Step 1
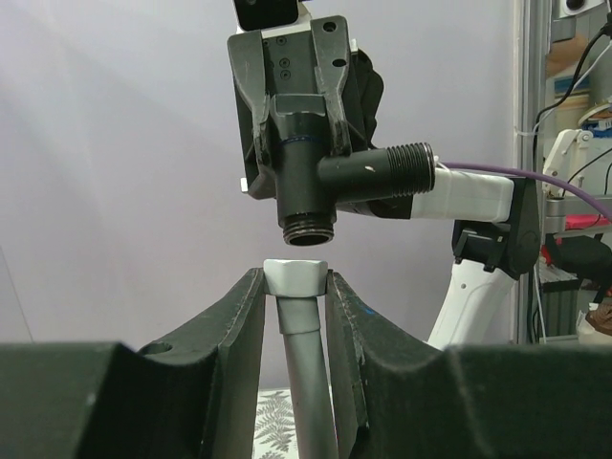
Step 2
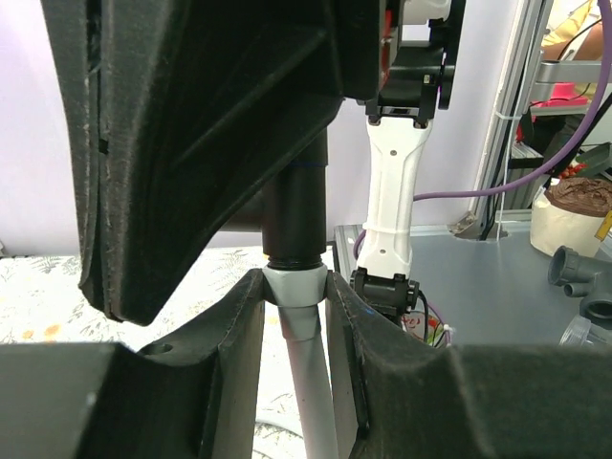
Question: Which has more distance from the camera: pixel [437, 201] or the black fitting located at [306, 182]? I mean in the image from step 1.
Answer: pixel [437, 201]

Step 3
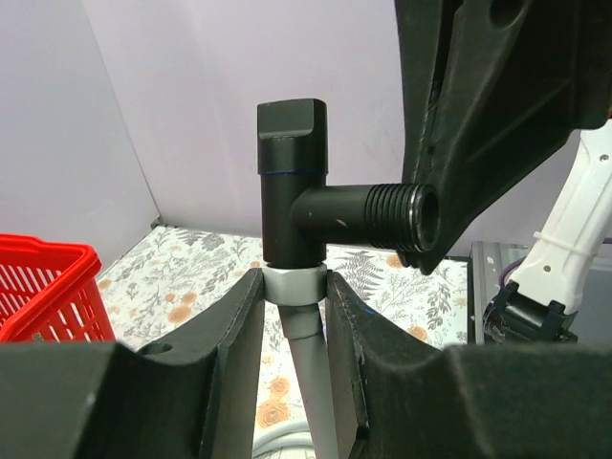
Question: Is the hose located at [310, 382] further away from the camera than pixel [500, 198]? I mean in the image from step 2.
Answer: no

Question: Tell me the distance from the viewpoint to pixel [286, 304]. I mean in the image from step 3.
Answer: approx. 13.3 cm

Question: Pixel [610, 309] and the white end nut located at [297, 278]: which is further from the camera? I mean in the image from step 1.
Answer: pixel [610, 309]

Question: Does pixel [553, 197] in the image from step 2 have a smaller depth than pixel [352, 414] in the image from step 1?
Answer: no

